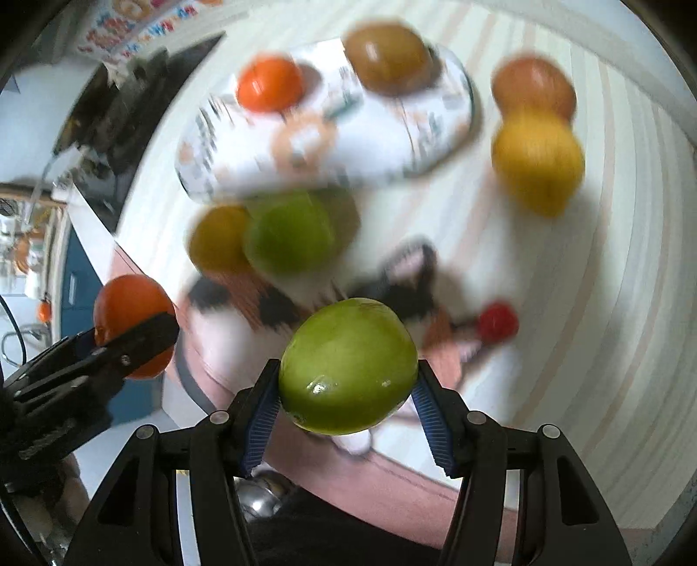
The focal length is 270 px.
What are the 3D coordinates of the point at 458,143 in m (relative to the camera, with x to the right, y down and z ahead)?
(0.080, -0.109, 0.158)

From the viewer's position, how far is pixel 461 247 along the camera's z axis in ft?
0.525

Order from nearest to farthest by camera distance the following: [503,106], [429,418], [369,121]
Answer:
[429,418]
[503,106]
[369,121]

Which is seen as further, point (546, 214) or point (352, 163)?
point (352, 163)

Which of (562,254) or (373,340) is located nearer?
(373,340)

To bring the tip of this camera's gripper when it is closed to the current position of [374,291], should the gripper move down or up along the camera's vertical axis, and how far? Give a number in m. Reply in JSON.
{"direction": "up", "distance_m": 0.040}

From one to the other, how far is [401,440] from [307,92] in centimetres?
29.6

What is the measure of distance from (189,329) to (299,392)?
0.653 feet

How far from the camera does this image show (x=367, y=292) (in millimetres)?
179

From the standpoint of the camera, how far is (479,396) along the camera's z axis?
0.154 metres

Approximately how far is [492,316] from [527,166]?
0.087 m

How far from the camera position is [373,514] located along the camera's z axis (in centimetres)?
17.4

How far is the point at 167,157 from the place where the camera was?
0.863 ft

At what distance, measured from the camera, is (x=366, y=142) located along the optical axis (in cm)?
17.1

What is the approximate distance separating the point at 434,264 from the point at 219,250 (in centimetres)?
14.4

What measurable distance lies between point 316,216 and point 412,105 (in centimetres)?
11.8

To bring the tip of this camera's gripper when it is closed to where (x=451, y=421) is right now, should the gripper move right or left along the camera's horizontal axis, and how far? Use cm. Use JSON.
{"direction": "right", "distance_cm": 3.2}

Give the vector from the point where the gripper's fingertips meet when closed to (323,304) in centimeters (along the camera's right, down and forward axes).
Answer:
(-1.7, -3.1, 6.0)

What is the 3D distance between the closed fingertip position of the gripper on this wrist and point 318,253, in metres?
0.070

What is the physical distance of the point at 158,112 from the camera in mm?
284

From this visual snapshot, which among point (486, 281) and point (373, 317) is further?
point (486, 281)

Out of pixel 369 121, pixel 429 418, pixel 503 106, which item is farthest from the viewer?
pixel 369 121

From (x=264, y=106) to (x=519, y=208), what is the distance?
0.209 meters

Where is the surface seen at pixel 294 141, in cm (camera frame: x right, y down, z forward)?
(-4.3, -12.6, 19.1)

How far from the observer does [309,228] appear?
0.146 metres

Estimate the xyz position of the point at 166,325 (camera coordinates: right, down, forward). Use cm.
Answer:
(-9.1, 1.5, 11.4)

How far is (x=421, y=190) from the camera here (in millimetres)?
168
